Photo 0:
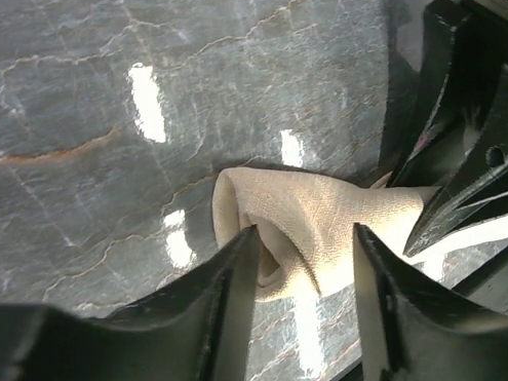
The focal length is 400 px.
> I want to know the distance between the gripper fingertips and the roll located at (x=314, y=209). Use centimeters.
2.6
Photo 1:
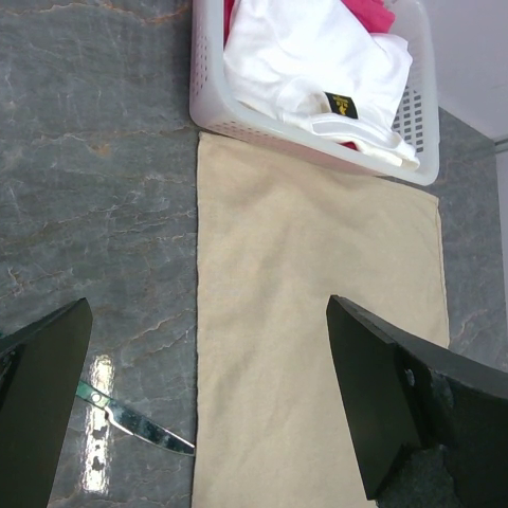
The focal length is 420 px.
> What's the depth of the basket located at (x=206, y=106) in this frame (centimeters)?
38.9
